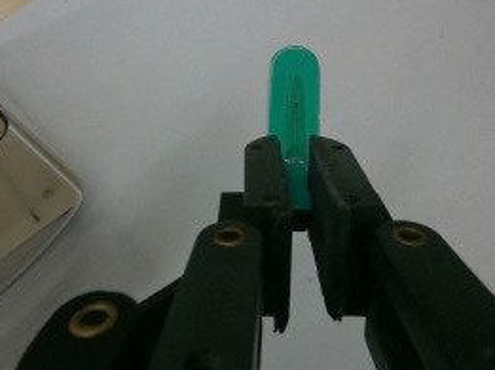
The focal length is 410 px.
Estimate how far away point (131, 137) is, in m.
0.228
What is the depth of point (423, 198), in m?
0.198
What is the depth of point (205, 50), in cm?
25.8
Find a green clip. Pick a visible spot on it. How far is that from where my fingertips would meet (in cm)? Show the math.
Where the fingertips would meet: at (295, 169), depth ≈ 11.4 cm
Green clip: at (294, 93), depth ≈ 13.2 cm
Forward = object depth - fingertip depth = 13.2 - 11.4 = 1.8 cm
Right of the fingertips ≈ 0.2 cm
Down from the fingertips ≈ -2.3 cm
Total distance = sqrt(forward^2 + right^2 + down^2) = sqrt(1.8^2 + 0.2^2 + (-2.3)^2) = 2.9 cm
